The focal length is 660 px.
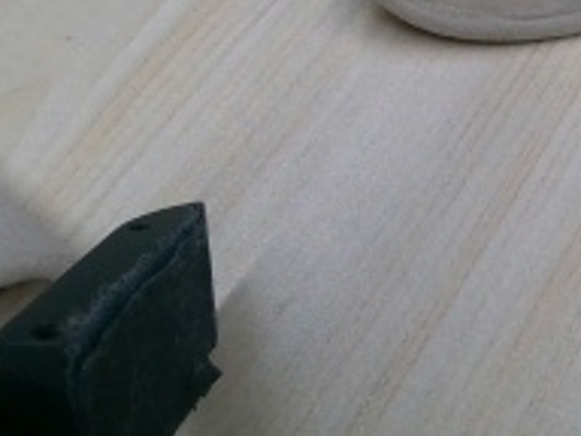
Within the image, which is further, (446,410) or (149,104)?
(149,104)

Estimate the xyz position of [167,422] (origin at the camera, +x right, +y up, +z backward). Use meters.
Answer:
(-0.014, -0.024, -0.081)

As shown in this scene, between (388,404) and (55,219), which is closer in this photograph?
(388,404)

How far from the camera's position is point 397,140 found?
0.120m

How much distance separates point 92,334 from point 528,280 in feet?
0.225

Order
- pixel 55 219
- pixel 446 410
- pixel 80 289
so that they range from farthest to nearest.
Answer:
pixel 55 219, pixel 446 410, pixel 80 289

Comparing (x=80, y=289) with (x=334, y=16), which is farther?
(x=334, y=16)

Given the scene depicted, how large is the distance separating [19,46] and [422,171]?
0.283 ft

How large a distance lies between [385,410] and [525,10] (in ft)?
0.279

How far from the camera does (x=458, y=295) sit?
10.5cm

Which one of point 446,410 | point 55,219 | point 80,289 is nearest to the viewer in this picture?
point 80,289

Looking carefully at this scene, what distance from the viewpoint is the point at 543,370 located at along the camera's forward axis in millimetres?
97

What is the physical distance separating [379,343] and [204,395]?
2.8 cm

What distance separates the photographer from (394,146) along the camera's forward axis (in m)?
0.119

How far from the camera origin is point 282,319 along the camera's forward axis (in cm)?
10.9

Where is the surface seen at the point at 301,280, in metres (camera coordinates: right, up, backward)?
(0.002, -0.010, -0.111)

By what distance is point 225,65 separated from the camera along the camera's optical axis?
0.134 meters

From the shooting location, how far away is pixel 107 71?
0.138 metres

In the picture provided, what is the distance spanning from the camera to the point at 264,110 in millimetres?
128

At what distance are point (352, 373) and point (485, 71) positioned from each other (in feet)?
0.209

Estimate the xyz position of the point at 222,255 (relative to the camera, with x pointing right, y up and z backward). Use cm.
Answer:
(-1.1, -0.6, -11.6)

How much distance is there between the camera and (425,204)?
0.113 metres

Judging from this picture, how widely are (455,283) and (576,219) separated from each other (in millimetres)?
24
